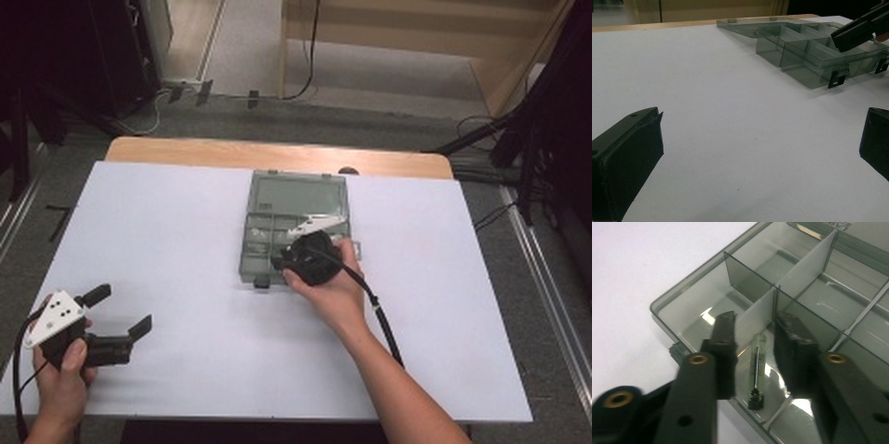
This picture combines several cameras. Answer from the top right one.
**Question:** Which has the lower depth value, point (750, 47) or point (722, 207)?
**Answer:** point (722, 207)

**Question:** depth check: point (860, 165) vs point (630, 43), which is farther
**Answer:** point (630, 43)

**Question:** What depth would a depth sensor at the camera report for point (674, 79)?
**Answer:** 246 mm

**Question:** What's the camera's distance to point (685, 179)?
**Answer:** 145 mm

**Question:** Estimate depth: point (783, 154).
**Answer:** 174 mm

